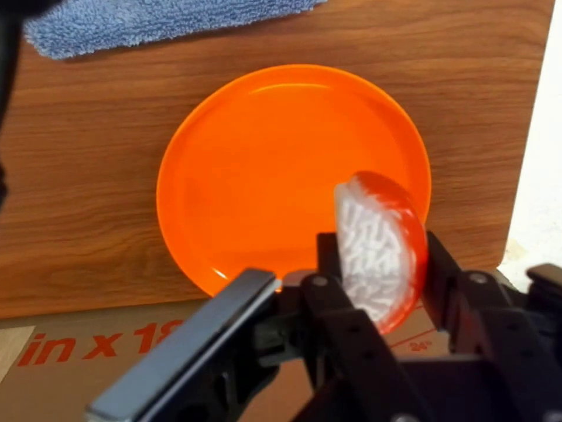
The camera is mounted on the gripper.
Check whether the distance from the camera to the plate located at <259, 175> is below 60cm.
Yes.
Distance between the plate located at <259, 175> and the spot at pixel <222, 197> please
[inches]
Roughly 1.2in.
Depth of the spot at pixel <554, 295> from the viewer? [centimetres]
Roughly 11.6cm.
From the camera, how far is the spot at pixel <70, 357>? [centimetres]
Roughly 30.9cm.
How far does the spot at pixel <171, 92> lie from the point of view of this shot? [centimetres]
Roughly 27.5cm.
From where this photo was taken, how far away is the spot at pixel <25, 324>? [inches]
Roughly 13.4in.
